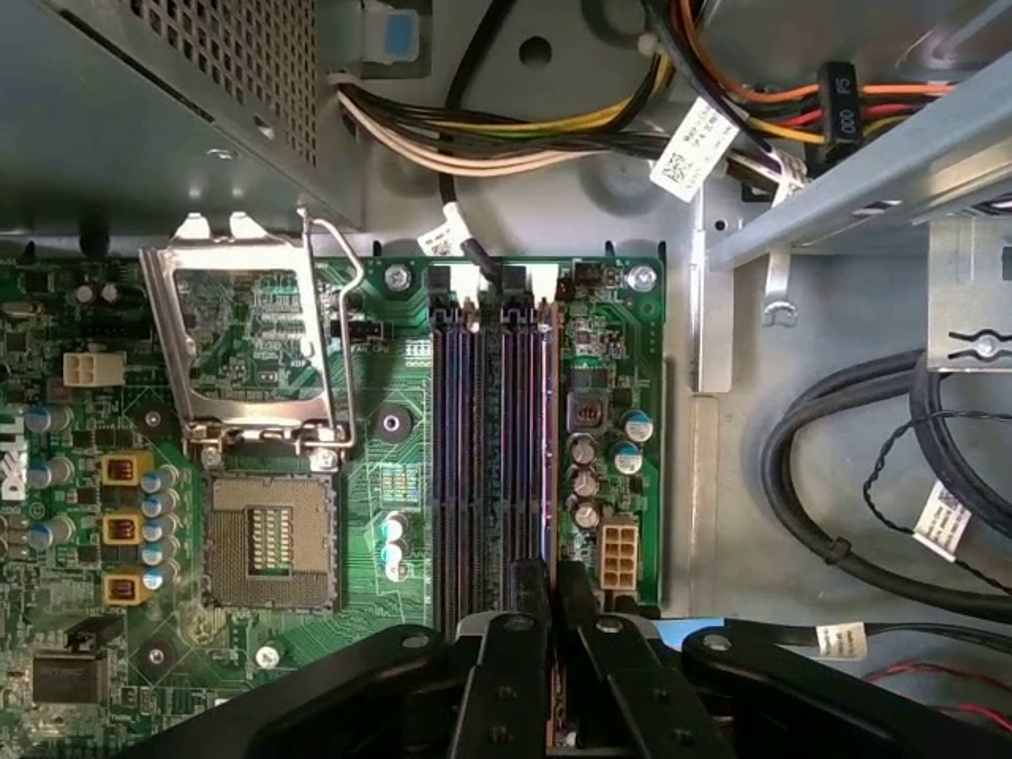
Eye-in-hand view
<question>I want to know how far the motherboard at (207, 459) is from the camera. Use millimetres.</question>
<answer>I'd estimate 190 mm.</answer>
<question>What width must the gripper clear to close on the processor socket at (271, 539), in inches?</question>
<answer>Approximately 1.6 in.</answer>
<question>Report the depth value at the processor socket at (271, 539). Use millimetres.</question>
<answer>Around 191 mm.</answer>
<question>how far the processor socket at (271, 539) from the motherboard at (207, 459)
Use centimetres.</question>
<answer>Best guess: 3.1 cm.</answer>
